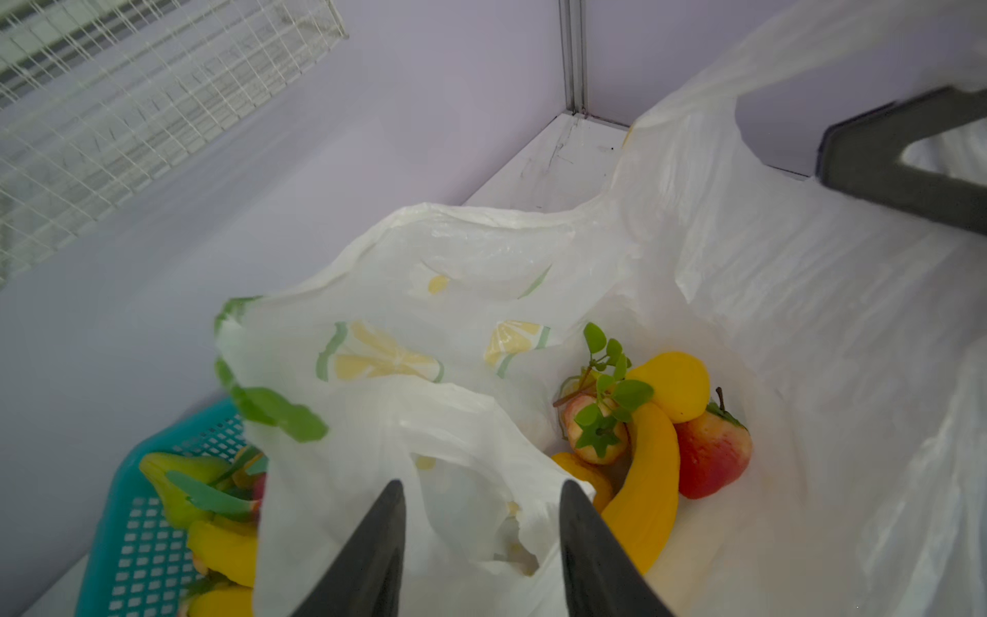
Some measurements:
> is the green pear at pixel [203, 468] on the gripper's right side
no
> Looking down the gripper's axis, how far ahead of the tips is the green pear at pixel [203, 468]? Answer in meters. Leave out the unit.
0.202
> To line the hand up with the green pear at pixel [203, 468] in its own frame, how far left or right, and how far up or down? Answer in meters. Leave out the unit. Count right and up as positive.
-0.299, -0.227
